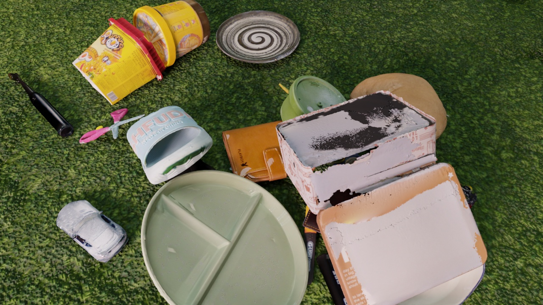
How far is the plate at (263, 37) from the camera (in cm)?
83.2
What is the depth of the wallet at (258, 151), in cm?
62.9
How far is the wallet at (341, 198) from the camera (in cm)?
53.8
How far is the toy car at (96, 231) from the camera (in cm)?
56.6
